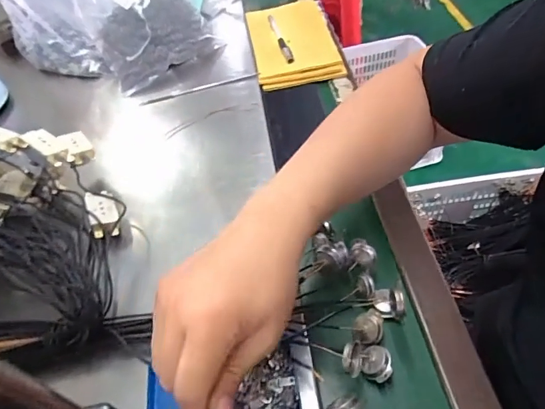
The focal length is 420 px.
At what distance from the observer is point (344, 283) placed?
0.395 meters

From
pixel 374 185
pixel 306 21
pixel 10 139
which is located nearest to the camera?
pixel 374 185

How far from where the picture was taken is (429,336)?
0.360 meters

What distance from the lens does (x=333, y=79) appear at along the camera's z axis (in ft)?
2.023

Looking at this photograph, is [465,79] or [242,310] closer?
[242,310]

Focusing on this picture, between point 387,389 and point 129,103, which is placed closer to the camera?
point 387,389

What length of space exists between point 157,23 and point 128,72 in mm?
83

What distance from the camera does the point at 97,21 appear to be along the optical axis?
668 millimetres

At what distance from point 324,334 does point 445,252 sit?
0.672 metres

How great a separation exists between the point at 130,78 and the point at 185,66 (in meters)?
0.085

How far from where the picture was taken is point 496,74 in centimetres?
31.3

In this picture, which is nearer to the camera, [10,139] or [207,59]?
[10,139]

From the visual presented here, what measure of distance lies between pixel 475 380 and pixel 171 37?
0.577 meters

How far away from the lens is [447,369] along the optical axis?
34.2 cm

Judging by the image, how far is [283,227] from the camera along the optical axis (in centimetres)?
28.4

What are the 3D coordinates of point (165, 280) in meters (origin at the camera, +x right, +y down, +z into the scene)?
(-0.067, 0.048, 0.269)

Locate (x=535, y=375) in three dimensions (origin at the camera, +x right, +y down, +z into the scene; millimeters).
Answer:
(213, 139, 329)

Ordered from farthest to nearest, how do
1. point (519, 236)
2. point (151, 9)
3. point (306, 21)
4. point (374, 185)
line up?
point (519, 236), point (306, 21), point (151, 9), point (374, 185)

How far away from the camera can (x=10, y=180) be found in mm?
448

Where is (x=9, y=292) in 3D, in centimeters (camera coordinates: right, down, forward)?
(-25.6, 8.6, 42.6)

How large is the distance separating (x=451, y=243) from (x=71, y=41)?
33.40 inches

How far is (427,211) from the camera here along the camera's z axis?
1.131 m
